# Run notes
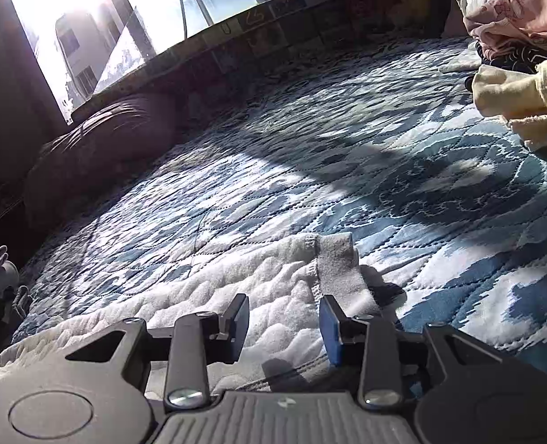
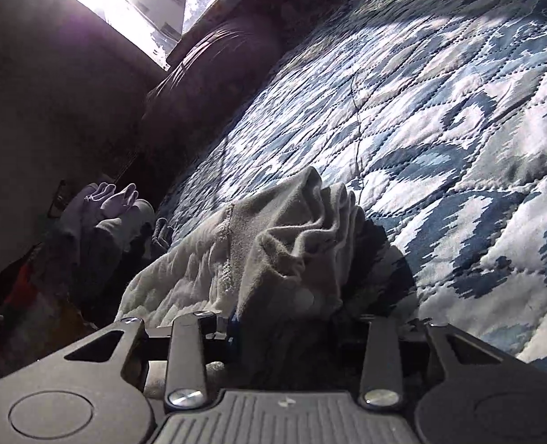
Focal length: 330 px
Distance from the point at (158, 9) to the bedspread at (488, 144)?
A string stretched from the bedspread at (488, 144) to the point at (158, 9) would measure 1818 mm.
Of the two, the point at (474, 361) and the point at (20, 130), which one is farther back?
Between the point at (474, 361) and the point at (20, 130), the more distant from the lens is the point at (20, 130).
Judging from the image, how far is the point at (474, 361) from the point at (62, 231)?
The real-world distance between the point at (474, 361) and the point at (62, 231) is approximately 575 mm.
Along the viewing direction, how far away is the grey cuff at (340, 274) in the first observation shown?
Seen from the camera, the grey cuff at (340, 274) in the first observation shown lies at a depth of 184 mm.
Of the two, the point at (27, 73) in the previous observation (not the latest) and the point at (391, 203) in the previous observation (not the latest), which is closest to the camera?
In the depth comparison of the point at (27, 73) in the previous observation (not the latest) and the point at (391, 203) in the previous observation (not the latest), the closer one is the point at (391, 203) in the previous observation (not the latest).
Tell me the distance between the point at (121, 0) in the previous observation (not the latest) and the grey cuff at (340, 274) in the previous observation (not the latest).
From the point at (121, 0) in the previous observation (not the latest) to the grey cuff at (340, 274) in the previous observation (not the latest) it is 1842 mm.
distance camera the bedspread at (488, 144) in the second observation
The range from the camera to the bedspread at (488, 144) in the second observation is 137 mm.
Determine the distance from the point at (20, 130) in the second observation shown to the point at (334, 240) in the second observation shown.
The direct distance between the point at (20, 130) in the second observation shown and the point at (334, 240) in the second observation shown works out to 2410 mm.
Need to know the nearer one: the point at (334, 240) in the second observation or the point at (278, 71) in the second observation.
When the point at (334, 240) in the second observation and the point at (278, 71) in the second observation are compared by distance to the camera, the closer is the point at (334, 240) in the second observation.
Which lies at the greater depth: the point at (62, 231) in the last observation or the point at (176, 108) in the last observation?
Checking the point at (62, 231) in the last observation against the point at (176, 108) in the last observation, the farther from the camera turns out to be the point at (176, 108) in the last observation.
